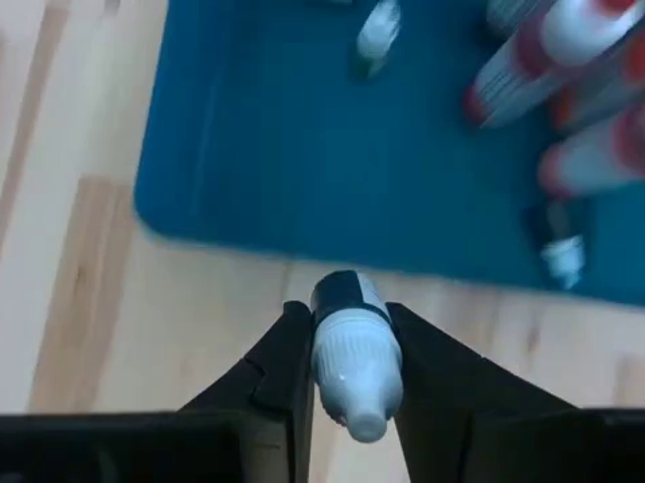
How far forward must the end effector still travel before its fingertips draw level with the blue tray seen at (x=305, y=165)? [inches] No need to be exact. 6 inches.
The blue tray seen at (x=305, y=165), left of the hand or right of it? Left.
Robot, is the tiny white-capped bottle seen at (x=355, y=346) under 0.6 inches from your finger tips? No.
